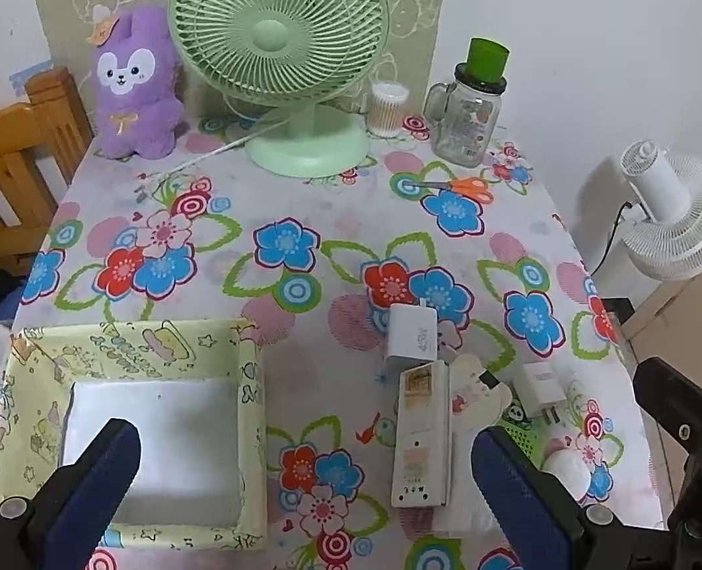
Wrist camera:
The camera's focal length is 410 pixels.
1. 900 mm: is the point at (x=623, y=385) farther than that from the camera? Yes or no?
no
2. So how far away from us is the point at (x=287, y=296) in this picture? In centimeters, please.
Around 40.3 cm.
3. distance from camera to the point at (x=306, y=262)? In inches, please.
The depth is 17.0 in.
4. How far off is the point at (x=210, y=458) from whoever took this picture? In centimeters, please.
Approximately 29.3 cm.
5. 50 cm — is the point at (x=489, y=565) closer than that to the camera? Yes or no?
yes
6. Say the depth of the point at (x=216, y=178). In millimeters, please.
Roughly 501 mm.
